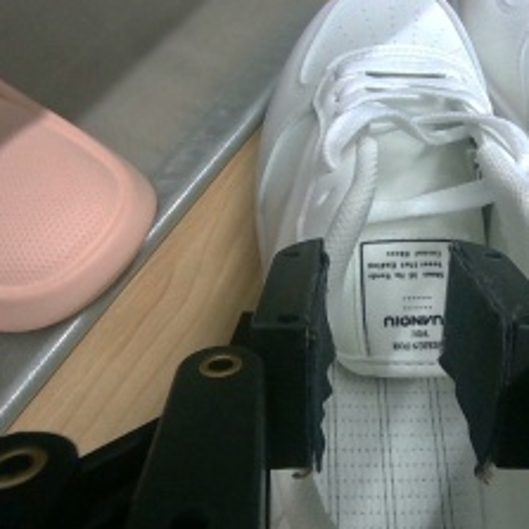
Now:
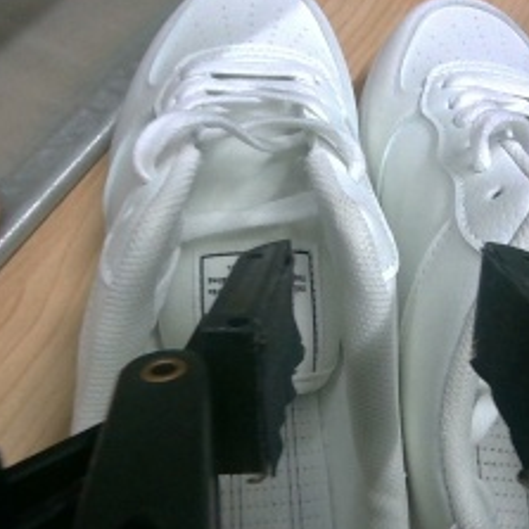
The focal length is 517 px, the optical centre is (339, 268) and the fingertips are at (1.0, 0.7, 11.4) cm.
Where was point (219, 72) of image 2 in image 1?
[373, 71]
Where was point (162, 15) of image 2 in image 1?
[294, 20]
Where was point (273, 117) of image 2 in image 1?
[434, 112]
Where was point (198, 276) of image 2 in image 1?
[358, 261]
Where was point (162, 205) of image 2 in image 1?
[361, 189]
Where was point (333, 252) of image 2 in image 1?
[511, 238]
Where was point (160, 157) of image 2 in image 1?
[344, 148]
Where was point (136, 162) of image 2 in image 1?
[325, 152]
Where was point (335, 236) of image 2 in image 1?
[519, 222]
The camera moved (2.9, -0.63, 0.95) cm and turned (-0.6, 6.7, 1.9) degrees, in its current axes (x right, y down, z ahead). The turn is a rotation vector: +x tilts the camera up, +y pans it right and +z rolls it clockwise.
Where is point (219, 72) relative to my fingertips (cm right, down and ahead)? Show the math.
Match in image 1: (373, 71)
Lens distortion: small
Corrected for the turn = (373, 71) rotated by (0.6, -6.7, -1.9) degrees = (306, 65)
Disparity in x = 306 - 219 = 87 px
Pixels from centre = 306 - 339 = -33 px
Depth = (focal length · move right - pixels from centre · move ahead) / disparity = (517 · 2.9 - (-33) · 0.95) / 87 = (1499.3 - (-31.35)) / 87 = 1530.65 / 87 = 17.6 cm
Right of the camera = (x - centre x) · depth / focal length = (219 - 339) · 17.6 / 517 = -4.1 cm
Down from the camera = (y - centre y) · depth / focal length = (72 - 268) · 17.6 / 517 = -6.7 cm
From the fingertips = (right, down, depth) - fingertips = (-4.1, -6.7, 17.6) - (1.0, 0.7, 11.4) = (-5.1, -7.4, 6.2) cm
Would the fingertips close on that exact spot? no
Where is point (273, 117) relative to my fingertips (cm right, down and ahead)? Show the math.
Match in image 1: (434, 112)
Lens distortion: small
Corrected for the turn = (434, 112) rotated by (0.6, -6.7, -1.9) degrees = (368, 106)
Disparity in x = 368 - 273 = 95 px
Pixels from centre = 368 - 339 = 29 px
Depth = (focal length · move right - pixels from centre · move ahead) / disparity = (517 · 2.9 - 29 · 0.95) / 95 = (1499.3 - 27.55) / 95 = 1471.75 / 95 = 15.5 cm
Right of the camera = (x - centre x) · depth / focal length = (273 - 339) · 15.5 / 517 = -2.0 cm
Down from the camera = (y - centre y) · depth / focal length = (117 - 268) · 15.5 / 517 = -4.5 cm
From the fingertips = (right, down, depth) - fingertips = (-2.0, -4.5, 15.5) - (1.0, 0.7, 11.4) = (-3.0, -5.2, 4.1) cm
Would the fingertips close on that exact spot? no
